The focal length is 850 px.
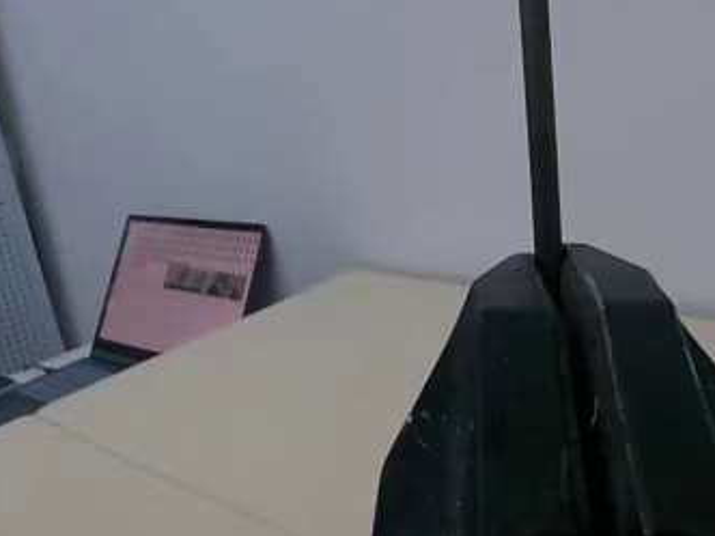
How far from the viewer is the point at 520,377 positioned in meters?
0.07

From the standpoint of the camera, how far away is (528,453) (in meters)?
0.06

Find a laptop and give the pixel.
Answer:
[181, 280]

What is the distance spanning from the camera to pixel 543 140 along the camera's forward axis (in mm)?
98

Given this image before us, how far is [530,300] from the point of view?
77mm

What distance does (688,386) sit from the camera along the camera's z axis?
0.07 metres

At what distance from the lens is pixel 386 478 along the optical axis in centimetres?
6.7

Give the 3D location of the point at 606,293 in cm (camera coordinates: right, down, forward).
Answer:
(2.3, 0.3, 7.7)

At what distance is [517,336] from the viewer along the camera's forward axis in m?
0.07

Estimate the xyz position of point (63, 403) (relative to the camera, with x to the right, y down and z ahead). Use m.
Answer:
(-0.275, 0.127, 0.834)

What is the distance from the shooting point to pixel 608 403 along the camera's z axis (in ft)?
0.22
